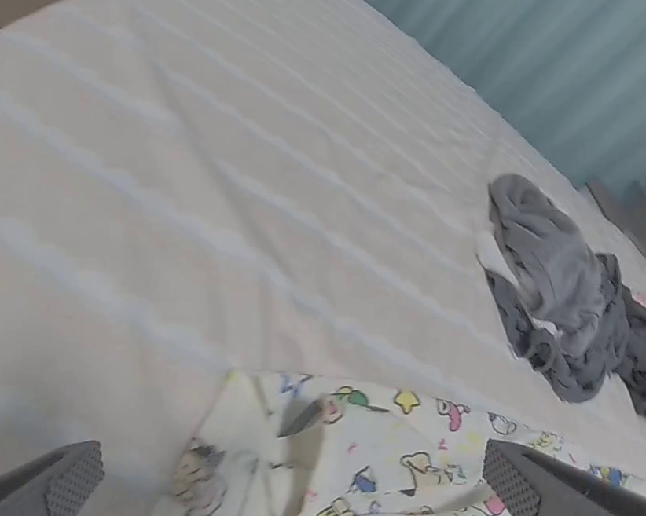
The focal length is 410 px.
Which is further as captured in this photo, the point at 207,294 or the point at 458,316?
the point at 458,316

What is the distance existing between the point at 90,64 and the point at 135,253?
0.193 metres

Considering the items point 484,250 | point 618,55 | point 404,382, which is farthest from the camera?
point 618,55

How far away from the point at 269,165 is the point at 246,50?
0.665ft

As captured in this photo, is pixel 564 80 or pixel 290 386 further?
pixel 564 80

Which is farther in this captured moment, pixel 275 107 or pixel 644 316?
pixel 644 316

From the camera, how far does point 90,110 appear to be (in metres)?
0.269

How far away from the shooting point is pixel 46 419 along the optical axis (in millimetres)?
156

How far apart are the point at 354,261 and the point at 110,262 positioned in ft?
0.656

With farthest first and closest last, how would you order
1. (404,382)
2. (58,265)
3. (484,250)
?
(484,250) → (404,382) → (58,265)

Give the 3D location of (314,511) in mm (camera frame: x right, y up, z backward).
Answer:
(-3, -129, -187)

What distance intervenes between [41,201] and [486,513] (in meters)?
0.354

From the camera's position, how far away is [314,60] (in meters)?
0.552

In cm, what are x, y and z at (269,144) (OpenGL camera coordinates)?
(-5.0, 10.7, -37.4)

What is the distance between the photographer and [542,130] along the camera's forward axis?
57.76 inches

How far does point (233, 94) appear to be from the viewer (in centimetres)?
38.8

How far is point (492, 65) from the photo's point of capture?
1307 millimetres

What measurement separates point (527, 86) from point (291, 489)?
1.575m

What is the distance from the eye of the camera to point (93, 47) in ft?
1.011

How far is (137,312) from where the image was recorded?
0.214 metres

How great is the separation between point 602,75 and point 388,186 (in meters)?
1.386

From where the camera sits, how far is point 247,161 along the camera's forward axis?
1.125 feet

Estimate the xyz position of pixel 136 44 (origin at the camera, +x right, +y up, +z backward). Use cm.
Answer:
(-17.8, 20.8, -34.0)
